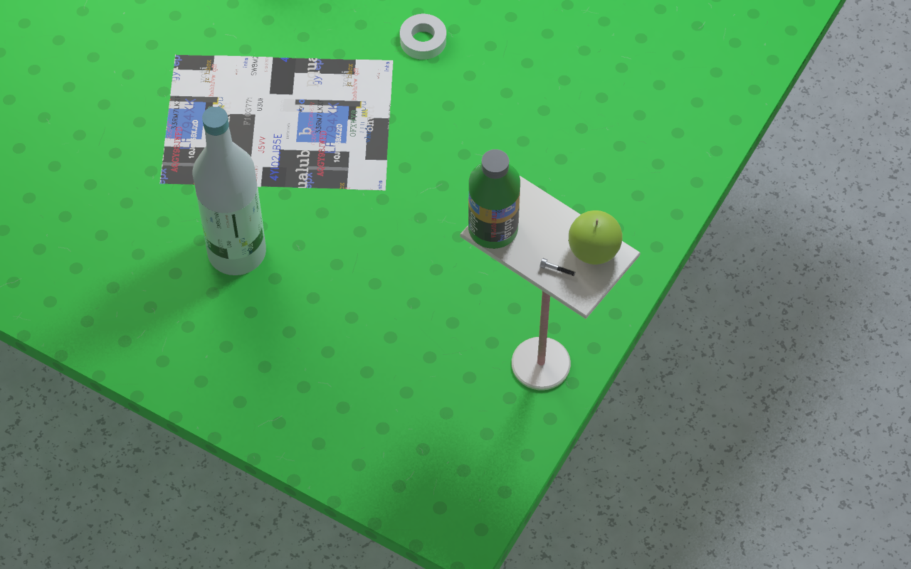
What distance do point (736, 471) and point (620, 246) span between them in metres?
1.261

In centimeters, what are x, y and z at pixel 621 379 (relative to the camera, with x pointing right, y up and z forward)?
(28.2, -16.1, 371.3)

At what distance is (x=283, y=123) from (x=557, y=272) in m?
0.607

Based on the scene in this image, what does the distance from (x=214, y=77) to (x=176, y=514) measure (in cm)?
91.6

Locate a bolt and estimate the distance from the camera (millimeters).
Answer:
(556, 267), 2461 millimeters

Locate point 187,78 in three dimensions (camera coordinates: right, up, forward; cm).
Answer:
(-36.3, 27.9, 296.1)

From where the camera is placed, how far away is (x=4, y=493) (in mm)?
3604

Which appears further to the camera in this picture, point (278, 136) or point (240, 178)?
point (278, 136)

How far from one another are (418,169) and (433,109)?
0.324 feet

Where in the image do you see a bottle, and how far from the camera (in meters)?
[494,201], 2.399 meters

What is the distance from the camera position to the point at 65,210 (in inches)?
112.39

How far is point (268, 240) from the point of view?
2.832 m

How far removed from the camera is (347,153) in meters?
2.900

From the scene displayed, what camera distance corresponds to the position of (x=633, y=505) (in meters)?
3.595

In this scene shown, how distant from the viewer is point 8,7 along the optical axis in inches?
118.97

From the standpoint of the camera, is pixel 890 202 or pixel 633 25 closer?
pixel 633 25

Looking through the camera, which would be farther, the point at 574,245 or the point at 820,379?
the point at 820,379

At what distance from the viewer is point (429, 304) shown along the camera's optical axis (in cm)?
278.4

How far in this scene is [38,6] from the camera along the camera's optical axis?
9.917 feet
